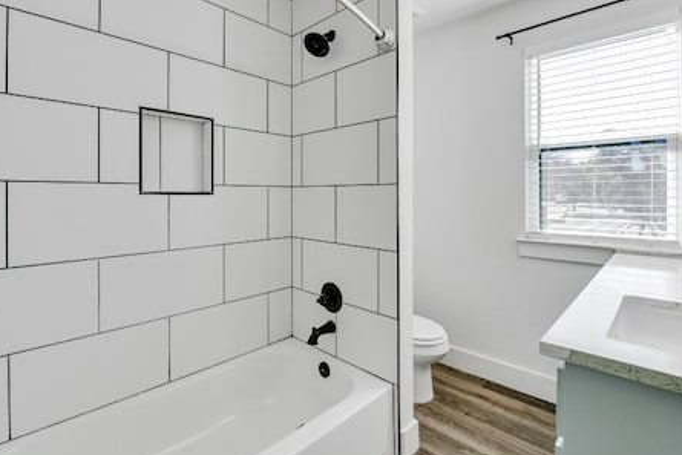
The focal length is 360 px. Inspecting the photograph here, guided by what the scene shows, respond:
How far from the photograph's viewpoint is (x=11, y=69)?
1.03 metres

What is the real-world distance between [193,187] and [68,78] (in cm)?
60

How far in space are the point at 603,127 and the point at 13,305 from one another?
104 inches

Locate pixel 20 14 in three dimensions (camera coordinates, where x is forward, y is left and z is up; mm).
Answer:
(1024, 1033, 687)

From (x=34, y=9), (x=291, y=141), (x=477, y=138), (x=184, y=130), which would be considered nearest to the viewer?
(x=34, y=9)

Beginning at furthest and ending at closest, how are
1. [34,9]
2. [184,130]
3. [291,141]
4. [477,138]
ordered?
[477,138]
[291,141]
[184,130]
[34,9]

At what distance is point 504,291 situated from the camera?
2.28 metres

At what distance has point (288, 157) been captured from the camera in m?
1.89

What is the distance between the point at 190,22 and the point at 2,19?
2.11 ft

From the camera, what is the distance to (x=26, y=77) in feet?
3.46

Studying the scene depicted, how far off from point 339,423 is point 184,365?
70cm

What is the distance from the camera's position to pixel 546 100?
2.07 meters

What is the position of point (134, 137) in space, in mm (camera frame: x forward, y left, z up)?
(1306, 802, 355)

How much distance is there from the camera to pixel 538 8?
1.99m

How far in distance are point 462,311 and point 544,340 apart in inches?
62.5

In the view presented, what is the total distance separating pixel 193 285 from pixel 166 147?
602 millimetres

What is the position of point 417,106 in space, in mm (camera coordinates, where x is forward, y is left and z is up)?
(2541, -542, 888)

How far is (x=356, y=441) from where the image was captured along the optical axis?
4.78 feet

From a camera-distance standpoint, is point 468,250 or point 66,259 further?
point 468,250

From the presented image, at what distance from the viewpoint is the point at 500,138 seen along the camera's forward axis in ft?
7.22

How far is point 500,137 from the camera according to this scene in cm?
220

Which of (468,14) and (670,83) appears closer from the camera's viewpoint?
(670,83)

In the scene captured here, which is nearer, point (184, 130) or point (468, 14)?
point (184, 130)
